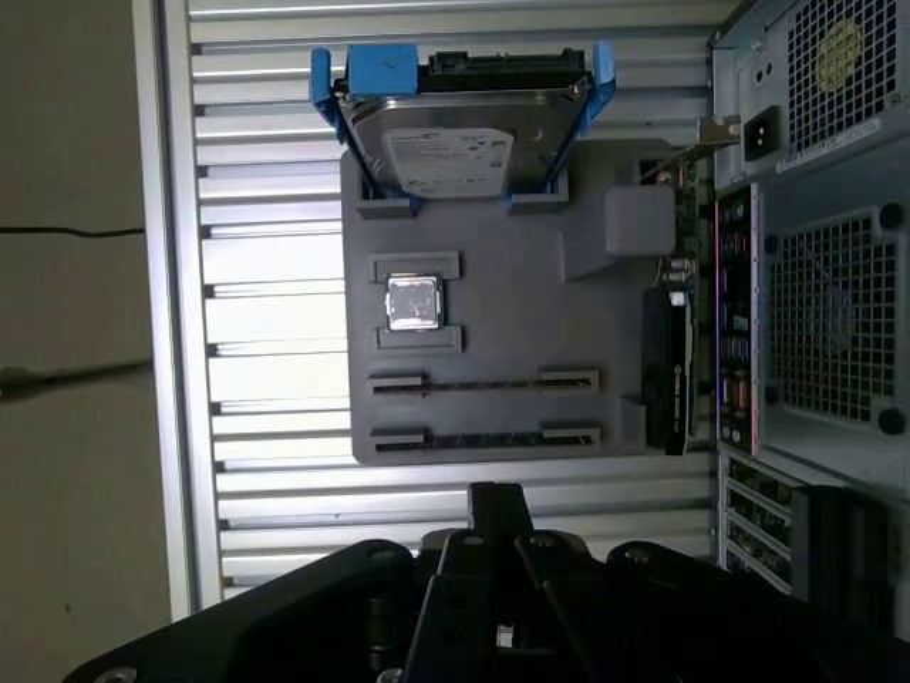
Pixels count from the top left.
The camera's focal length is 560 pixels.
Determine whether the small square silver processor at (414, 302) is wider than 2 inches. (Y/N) N
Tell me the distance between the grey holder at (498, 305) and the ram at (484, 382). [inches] 2 inches
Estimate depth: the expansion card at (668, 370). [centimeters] 30 centimeters
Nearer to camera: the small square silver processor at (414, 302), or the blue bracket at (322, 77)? The blue bracket
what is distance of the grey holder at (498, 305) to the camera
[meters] 0.37 meters
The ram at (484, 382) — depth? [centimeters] 37 centimeters
